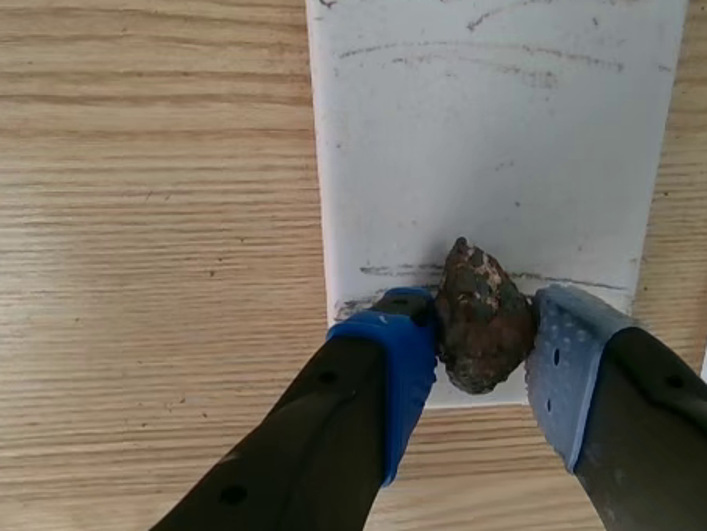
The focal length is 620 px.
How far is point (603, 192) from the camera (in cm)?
10.7
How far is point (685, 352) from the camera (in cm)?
14.1
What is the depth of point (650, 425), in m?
0.098
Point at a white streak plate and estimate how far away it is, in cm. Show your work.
Pixel: (500, 131)
Opposite edges: (316, 123), (664, 123)
Size in pixels = 664 − 316 = 348 px
True size ≈ 5.8 cm
Depth = focal length × true size ÷ size in pixels = 620 × 5.8 ÷ 348 = 10.3 cm
